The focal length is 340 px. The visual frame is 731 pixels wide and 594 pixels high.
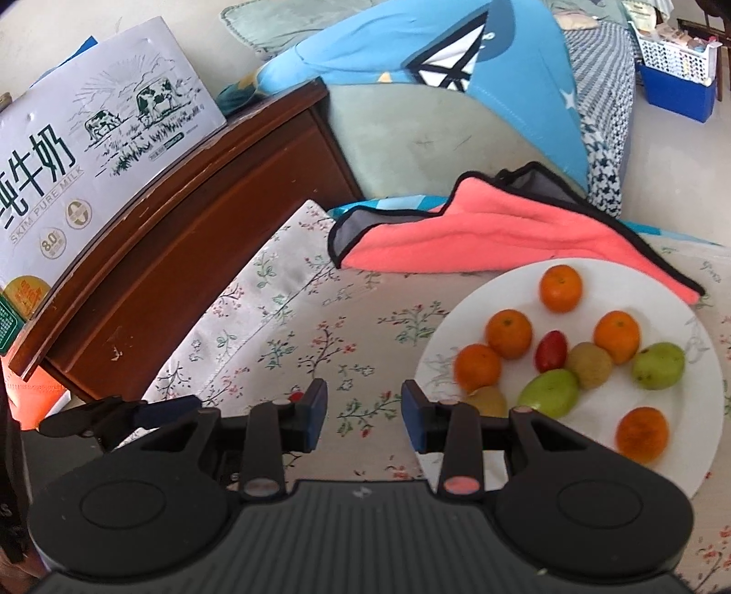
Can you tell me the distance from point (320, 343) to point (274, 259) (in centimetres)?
13.7

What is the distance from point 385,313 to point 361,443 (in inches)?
4.62

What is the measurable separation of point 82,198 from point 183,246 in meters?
0.14

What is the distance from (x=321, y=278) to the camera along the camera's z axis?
14.75 inches

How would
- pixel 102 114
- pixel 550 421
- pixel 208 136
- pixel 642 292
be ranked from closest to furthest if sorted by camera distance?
pixel 550 421 → pixel 642 292 → pixel 102 114 → pixel 208 136

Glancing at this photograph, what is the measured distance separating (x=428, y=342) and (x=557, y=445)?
0.601 ft

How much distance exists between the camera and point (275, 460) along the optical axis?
0.07 meters

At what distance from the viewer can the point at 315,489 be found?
0.184 feet

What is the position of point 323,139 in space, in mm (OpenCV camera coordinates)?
(-51, -228, 421)

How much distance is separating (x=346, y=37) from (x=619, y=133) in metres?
0.60

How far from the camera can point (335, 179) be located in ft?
1.49

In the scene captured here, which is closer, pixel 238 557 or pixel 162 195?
pixel 238 557

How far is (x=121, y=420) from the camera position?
182mm

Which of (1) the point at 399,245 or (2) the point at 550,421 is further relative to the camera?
(1) the point at 399,245

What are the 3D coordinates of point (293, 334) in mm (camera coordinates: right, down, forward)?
(-64, 26, 321)

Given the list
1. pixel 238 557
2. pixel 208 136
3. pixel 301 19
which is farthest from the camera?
pixel 301 19

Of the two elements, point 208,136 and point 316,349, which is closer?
point 316,349

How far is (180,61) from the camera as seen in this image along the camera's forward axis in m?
0.30

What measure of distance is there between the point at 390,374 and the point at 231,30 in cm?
77.7

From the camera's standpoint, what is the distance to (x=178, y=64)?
30.5cm

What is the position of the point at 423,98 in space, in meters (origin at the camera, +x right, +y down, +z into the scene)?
(0.066, -0.219, 0.306)

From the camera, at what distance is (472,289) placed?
27.2 cm

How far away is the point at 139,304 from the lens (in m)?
0.31
